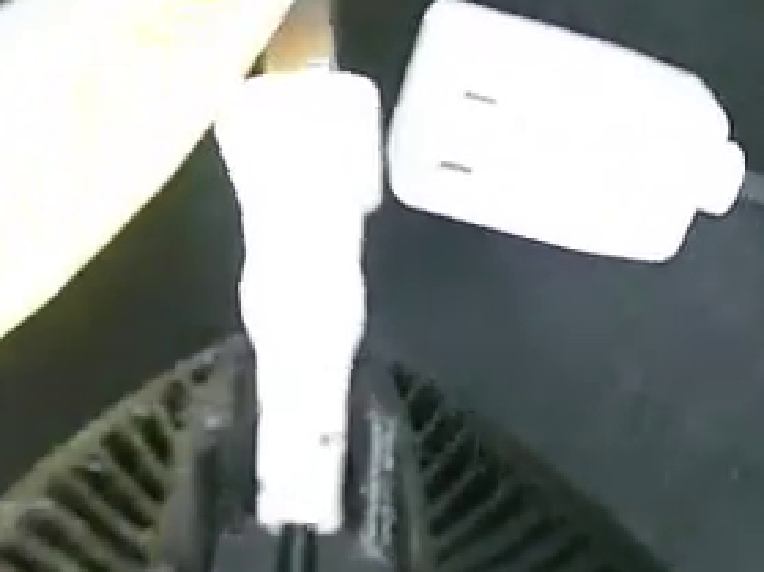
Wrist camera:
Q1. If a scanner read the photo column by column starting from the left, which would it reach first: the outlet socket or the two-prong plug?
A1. The two-prong plug.

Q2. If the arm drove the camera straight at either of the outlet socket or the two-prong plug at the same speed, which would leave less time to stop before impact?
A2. The two-prong plug.

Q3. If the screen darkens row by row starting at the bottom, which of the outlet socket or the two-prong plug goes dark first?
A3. The two-prong plug.

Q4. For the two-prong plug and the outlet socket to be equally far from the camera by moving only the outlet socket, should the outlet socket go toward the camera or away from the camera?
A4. Toward the camera.

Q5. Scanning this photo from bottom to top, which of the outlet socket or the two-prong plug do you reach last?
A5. The outlet socket.

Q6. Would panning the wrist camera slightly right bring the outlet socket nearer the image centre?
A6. Yes.

